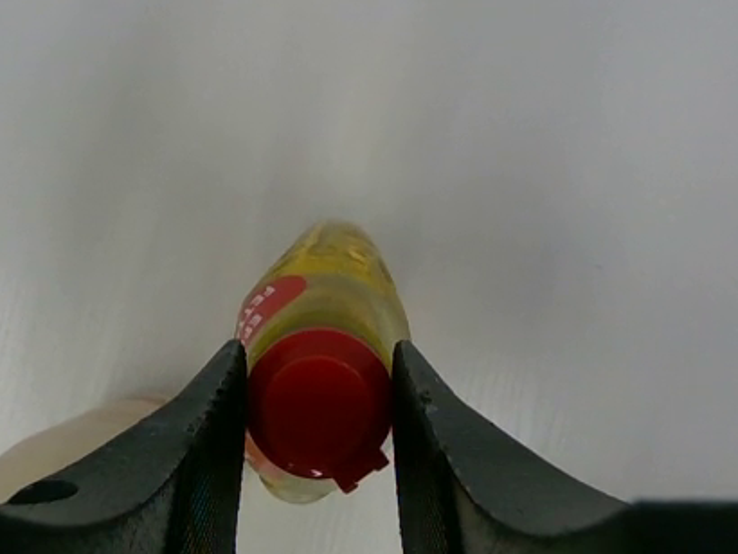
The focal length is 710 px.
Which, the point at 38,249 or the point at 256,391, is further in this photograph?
the point at 38,249

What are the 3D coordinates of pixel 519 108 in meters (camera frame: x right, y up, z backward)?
(0.076, 0.085, -0.359)

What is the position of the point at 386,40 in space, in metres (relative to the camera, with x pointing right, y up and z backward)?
(0.008, 0.120, -0.355)

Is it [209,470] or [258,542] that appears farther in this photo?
[258,542]

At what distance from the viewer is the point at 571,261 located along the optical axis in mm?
358

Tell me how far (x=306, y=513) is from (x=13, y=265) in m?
0.189

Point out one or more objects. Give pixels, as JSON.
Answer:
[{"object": "yellow bottle", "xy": [335, 279]}]

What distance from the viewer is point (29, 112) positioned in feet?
1.123

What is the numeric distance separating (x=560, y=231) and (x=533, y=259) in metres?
0.020

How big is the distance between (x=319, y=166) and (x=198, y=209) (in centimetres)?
6.4

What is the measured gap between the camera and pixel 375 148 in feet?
1.158

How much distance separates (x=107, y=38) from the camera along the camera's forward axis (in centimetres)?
34.6

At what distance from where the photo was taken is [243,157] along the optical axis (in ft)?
1.144

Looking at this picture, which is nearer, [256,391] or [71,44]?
[256,391]

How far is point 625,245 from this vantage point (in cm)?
36.0

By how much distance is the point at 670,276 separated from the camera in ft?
1.185

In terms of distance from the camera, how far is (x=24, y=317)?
33.9 centimetres

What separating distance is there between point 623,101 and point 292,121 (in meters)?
0.169
